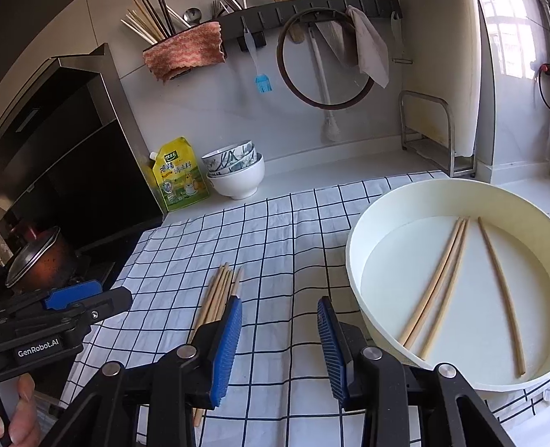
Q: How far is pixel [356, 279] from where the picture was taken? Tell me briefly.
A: Approximately 224 millimeters.
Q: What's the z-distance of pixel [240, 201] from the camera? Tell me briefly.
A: Depth: 586 millimeters.
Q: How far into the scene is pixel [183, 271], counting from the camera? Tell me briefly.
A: Maybe 416 millimeters.
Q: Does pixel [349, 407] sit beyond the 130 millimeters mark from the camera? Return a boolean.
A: False
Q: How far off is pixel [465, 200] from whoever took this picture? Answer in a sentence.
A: That's 290 millimeters.
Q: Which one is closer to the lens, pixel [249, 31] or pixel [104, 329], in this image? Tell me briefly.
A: Pixel [104, 329].
